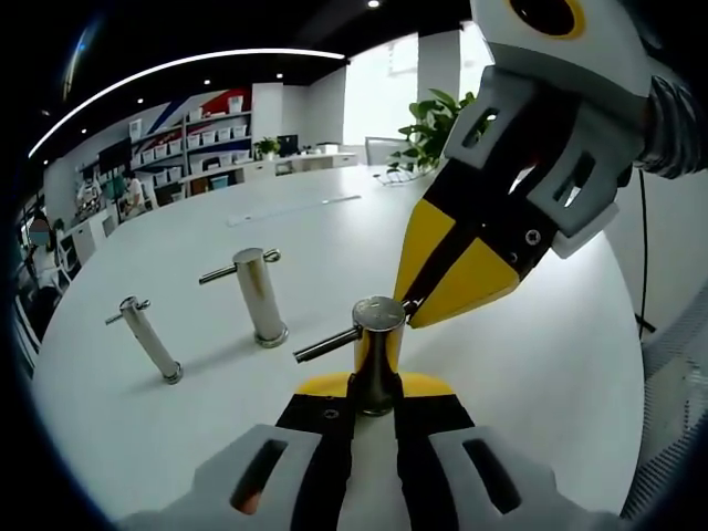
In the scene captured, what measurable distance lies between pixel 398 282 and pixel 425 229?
0.026 m

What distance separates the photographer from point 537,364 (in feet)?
0.420

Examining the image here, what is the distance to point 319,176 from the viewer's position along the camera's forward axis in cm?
88.3

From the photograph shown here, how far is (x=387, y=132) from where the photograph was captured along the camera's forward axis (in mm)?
3209

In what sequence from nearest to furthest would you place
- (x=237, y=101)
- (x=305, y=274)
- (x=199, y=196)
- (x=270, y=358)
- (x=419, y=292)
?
(x=419, y=292), (x=270, y=358), (x=305, y=274), (x=199, y=196), (x=237, y=101)

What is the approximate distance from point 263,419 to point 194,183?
16.061ft

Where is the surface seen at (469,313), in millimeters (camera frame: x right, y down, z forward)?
(84, 36, 181)

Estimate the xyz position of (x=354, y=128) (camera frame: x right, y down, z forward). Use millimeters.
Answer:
(-263, -2608, 3729)

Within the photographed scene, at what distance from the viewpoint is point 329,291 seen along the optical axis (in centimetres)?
20.6

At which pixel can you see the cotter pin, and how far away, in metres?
(329, 344), 0.078 metres

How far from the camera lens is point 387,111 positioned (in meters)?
3.047

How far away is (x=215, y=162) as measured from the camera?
3.622 metres

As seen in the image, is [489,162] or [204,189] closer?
[489,162]

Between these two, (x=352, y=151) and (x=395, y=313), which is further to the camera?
(x=352, y=151)

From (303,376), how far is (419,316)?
0.083 metres

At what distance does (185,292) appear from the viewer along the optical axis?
0.621 ft

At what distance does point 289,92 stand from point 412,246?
20.203 ft

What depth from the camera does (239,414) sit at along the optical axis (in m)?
0.098
